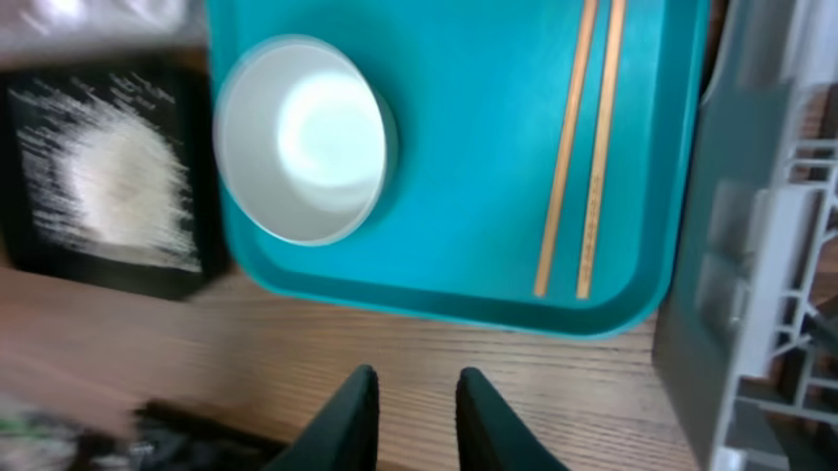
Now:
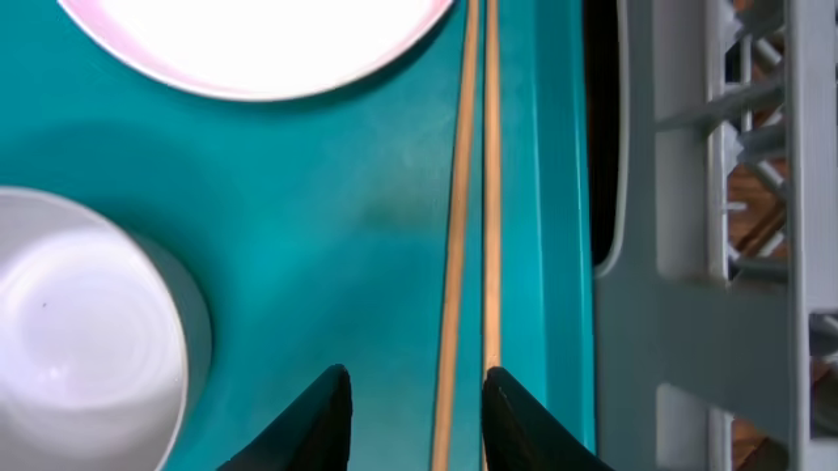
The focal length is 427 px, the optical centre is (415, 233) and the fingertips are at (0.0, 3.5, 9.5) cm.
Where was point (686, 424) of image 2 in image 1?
[733, 209]
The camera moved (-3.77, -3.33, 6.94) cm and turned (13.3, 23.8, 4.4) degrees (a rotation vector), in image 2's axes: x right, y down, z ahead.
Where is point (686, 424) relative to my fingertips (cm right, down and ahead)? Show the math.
In image 1: (733, 209)
Lens distortion: small
Corrected for the turn = (733, 209) rotated by (-13.3, -23.8, -4.4) degrees = (515, 291)
Shift in x = 515 - 686 = -171 px
Pixels from centre = 515 - 415 = 100 px
Depth = (focal length × move right - pixels from centre × move ahead) / shift = (427 × (-3.77) - 100 × 6.94) / (-171) = (-1609.79 - 694) / (-171) = -2303.79 / (-171) = 13.5 cm
Right of the camera = (x - centre x) × depth / focal length = (686 - 415) × 13.5 / 427 = 8.6 cm
Down from the camera = (y - centre y) × depth / focal length = (424 - 233) × 13.5 / 427 = 6.0 cm
From the fingertips = (right, down, depth) - fingertips = (8.6, 6.0, 13.5) - (0.0, 3.5, 9.5) = (8.6, 2.5, 4.0) cm
Would closing now pinch that exact spot? no
